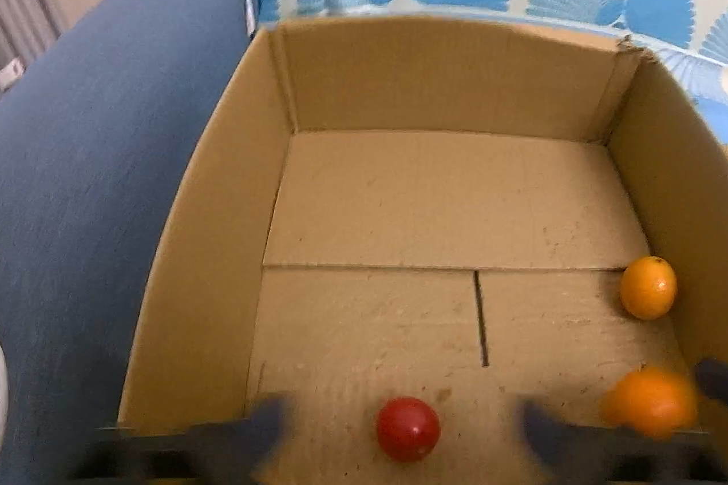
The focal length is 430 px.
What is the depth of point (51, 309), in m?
0.143
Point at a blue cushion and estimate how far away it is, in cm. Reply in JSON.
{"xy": [72, 189], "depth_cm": 16.8}
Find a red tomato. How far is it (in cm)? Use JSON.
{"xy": [408, 429], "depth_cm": 18.6}
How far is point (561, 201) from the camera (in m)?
0.290
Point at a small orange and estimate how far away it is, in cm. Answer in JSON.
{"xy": [648, 286], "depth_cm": 22.3}
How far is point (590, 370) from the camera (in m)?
0.228
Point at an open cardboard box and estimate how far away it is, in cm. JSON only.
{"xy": [695, 171], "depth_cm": 21.1}
